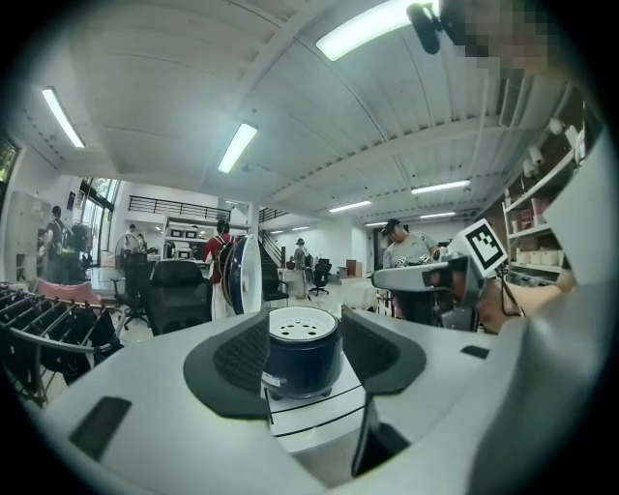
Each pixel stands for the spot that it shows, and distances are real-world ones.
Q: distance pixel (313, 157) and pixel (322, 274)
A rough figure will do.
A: About 294 centimetres.
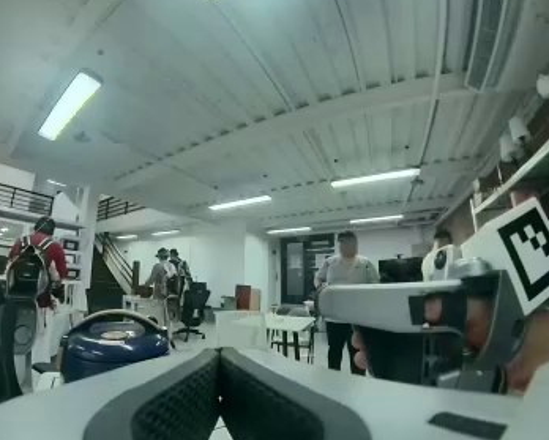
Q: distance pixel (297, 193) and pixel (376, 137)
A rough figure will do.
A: About 192 centimetres.
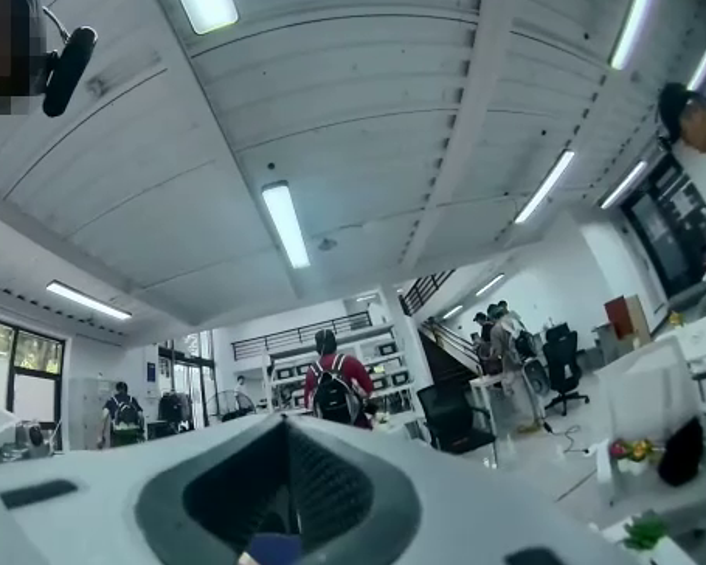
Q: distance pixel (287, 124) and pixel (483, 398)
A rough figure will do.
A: About 374 centimetres.
